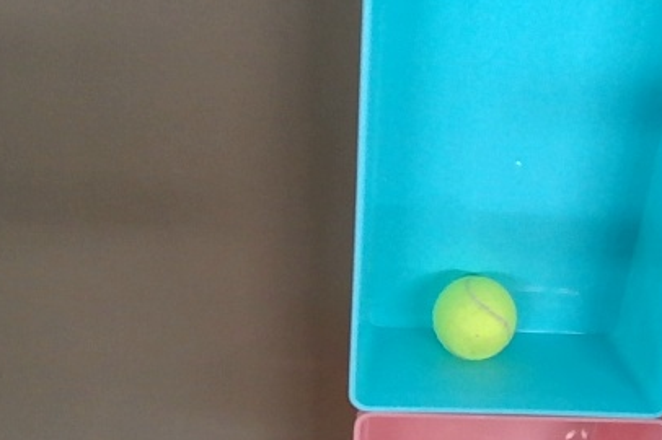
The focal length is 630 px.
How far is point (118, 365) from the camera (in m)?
0.55
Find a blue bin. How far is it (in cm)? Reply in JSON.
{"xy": [566, 85], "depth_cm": 46.0}
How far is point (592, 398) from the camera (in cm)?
48.7
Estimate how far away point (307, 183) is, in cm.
48.3
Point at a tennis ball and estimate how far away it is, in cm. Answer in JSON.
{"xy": [475, 313], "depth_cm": 48.5}
